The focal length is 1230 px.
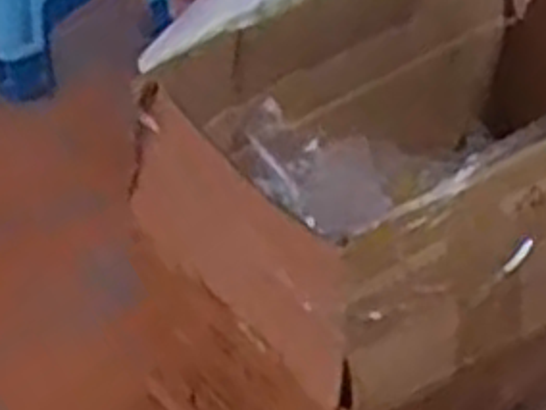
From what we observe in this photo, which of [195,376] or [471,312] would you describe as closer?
[471,312]

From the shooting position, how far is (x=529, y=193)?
1205 millimetres

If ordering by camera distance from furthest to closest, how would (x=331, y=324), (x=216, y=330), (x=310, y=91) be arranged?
(x=310, y=91)
(x=216, y=330)
(x=331, y=324)

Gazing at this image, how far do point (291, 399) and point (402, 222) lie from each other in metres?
0.238

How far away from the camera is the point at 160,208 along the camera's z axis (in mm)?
1394

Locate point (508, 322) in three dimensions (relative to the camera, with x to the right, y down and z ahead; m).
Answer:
(0.226, 0.113, 1.228)

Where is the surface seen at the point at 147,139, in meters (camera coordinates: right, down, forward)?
(-0.138, -0.072, 1.342)

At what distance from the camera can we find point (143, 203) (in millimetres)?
1389

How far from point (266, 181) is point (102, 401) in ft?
1.122

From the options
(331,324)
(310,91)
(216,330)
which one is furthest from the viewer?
(310,91)

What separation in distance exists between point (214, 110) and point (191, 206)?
136 mm

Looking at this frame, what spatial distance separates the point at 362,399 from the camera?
46.68 inches

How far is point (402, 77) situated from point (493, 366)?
0.496 meters

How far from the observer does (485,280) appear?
118.9 cm

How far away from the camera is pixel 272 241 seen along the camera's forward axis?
135.1 centimetres

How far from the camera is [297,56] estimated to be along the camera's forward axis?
147.0cm

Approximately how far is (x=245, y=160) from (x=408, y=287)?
0.367 meters

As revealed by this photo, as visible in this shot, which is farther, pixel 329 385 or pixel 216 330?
pixel 216 330

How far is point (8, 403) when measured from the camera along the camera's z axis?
60.18 inches

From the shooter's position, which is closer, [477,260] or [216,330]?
[477,260]

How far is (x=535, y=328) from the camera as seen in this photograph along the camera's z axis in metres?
1.259

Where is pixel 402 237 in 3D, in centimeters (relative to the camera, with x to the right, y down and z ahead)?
(11.4, 2.9, 112.0)

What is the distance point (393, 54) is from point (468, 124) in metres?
0.200
